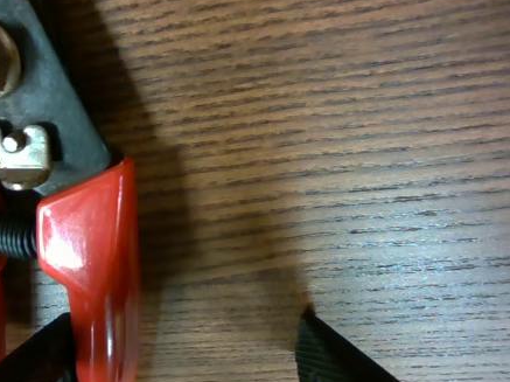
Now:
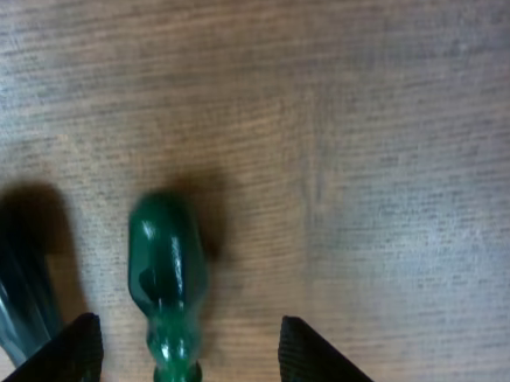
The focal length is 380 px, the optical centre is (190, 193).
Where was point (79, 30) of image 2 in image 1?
out of view
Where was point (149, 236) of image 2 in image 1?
moved
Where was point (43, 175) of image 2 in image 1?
out of view
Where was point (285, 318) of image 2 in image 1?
on the gripper
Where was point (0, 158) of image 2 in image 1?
out of view
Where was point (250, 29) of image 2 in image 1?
out of view
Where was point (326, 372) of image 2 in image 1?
on the gripper
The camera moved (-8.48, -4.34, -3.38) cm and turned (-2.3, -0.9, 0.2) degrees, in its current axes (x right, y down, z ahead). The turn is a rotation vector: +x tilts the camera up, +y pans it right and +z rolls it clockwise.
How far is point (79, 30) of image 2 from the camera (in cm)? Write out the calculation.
In image 1: out of view, so can't triangulate
Depth ≈ 8.6 cm
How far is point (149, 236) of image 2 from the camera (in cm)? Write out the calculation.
In image 1: it moved, so can't triangulate
Depth ≈ 8.9 cm
